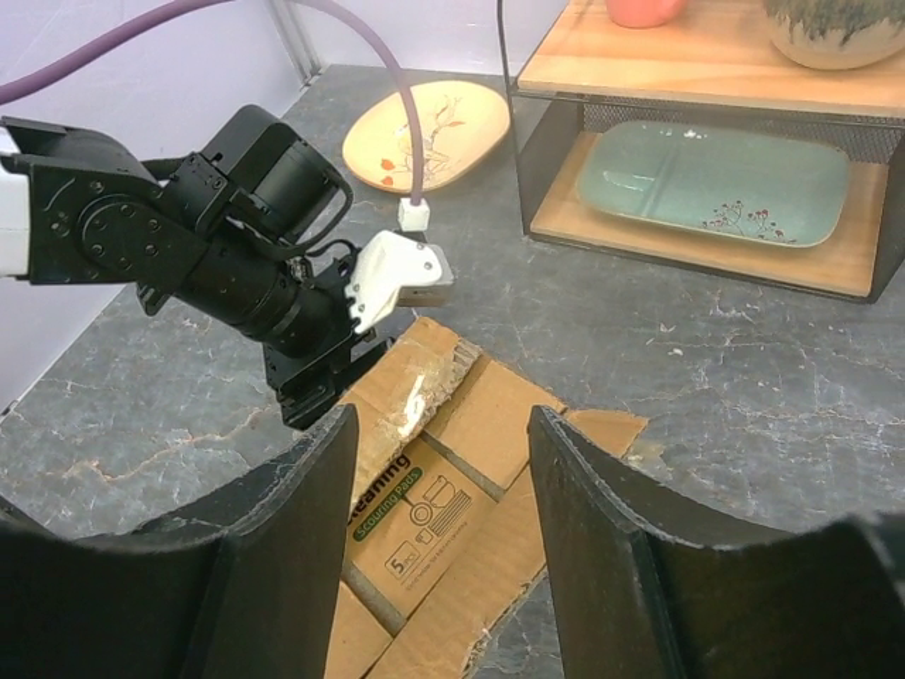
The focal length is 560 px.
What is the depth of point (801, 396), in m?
0.407
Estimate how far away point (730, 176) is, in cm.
50.6
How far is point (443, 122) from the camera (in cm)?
68.1
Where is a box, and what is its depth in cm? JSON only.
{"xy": [444, 545], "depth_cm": 29.4}
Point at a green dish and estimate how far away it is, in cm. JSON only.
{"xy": [768, 190], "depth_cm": 48.8}
